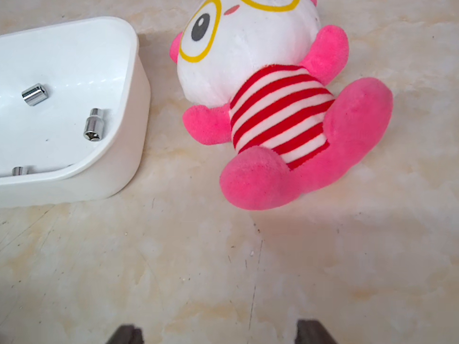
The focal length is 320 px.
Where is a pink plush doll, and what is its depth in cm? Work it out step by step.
Position in the image: (259, 85)
Opposite edges: (200, 7), (336, 180)
Size in pixels = sqrt((336 - 200)**2 + (180 - 7)**2) = 220 px
Actual size ~ 16.5 cm
Distance = focal length * actual size / size in pixels = 320 * 16.5 / 220 = 24.0 cm
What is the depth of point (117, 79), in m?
0.347
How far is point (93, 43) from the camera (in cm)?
32.1
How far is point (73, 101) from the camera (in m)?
0.352
